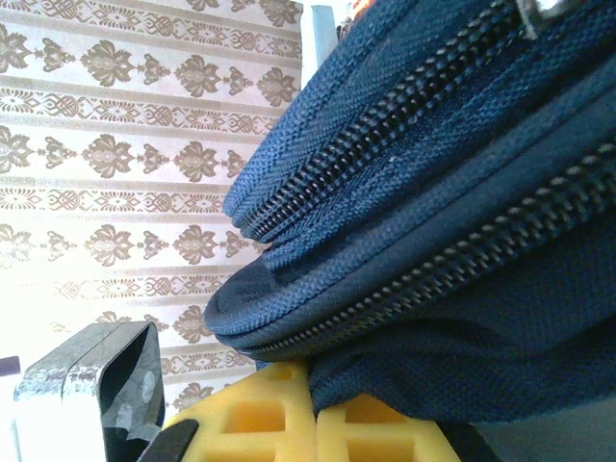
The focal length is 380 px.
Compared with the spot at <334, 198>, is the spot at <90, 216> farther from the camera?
yes
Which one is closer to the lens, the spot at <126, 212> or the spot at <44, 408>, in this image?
The spot at <44, 408> is closer to the camera.
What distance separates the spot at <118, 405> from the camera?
Estimated at 11.2 cm.
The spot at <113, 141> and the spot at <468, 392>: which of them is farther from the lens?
I think the spot at <113, 141>.
